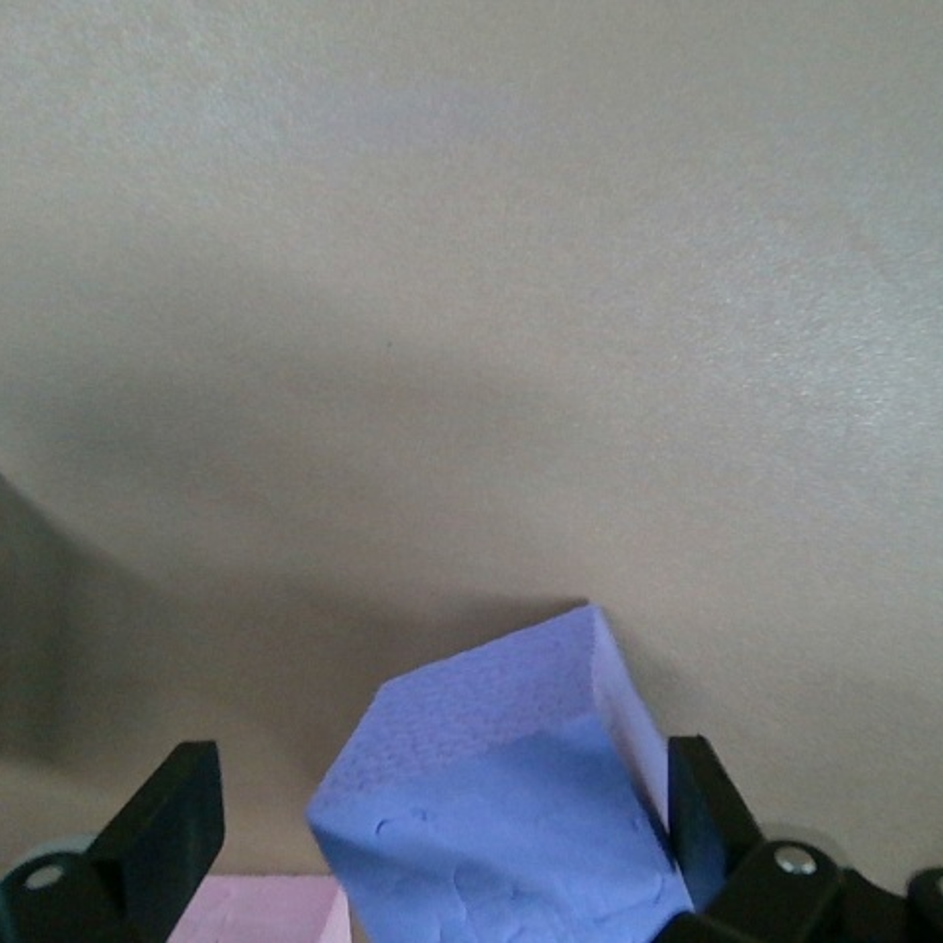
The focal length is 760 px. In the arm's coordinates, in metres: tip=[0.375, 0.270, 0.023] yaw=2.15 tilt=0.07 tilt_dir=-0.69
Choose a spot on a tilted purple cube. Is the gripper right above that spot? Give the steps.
Tilted purple cube: pixel (511, 806)
Going straight down, the gripper lands at: (445, 751)
Gap right in the picture ~ 0.016 m
Gap up in the picture ~ 0.008 m, after correcting for the viewing angle (in raw pixels, the point is below the landing spot)
Picture right, in the arm's axes = (cos(yaw), sin(yaw)) = (cos(2.15), sin(2.15)) = (-0.547, 0.837)
Picture up, in the arm's axes = (-sin(yaw), cos(yaw)) = (-0.837, -0.547)
Move = gap right * picture right + gap up * picture up = 0.016 * (-0.547, 0.837) + 0.008 * (-0.837, -0.547) = (-0.015, 0.009) m
Goal = tip + move = (0.375, 0.270) + (-0.015, 0.009) = (0.360, 0.279) m
Length of the move = sqrt((-0.015)**2 + 0.009**2) = 0.017 m
Lined up (within 0.02 m)? 0.017 < 0.02, so yes
